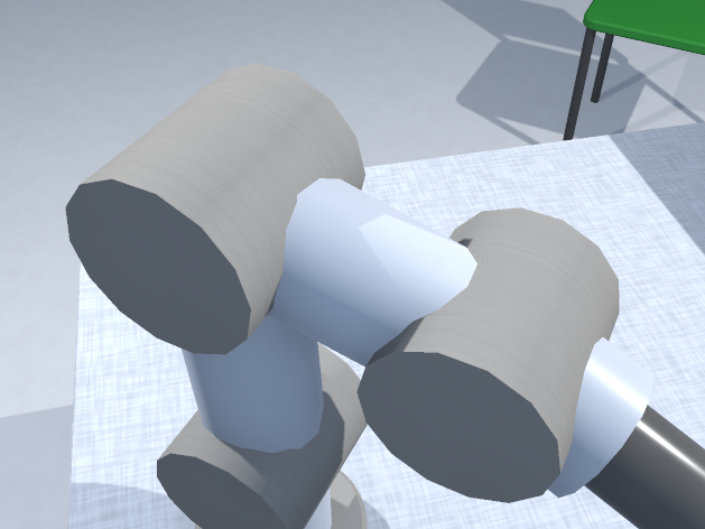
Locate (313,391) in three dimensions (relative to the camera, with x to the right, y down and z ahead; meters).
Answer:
(-0.024, 0.078, 0.485)

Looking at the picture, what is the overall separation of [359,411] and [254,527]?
0.337ft

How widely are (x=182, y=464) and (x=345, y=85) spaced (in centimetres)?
229.1

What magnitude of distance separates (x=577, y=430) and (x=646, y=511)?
2.30 inches

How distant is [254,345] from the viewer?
424mm

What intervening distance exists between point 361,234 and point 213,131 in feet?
0.28

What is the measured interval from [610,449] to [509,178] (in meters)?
0.68

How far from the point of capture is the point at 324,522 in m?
0.59

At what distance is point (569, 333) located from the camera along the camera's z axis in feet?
1.21

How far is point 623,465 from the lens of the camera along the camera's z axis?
0.38 meters

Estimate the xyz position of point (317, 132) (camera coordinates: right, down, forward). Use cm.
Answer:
(-1.7, -6.6, 39.4)

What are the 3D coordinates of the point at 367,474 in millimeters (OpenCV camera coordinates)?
(13, 187, 698)

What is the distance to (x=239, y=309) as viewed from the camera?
0.36 metres

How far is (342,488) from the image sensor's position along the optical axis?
0.65 meters

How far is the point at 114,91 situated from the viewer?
8.674ft

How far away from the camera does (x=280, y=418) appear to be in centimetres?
47.3

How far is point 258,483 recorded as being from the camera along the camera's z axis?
47.7cm
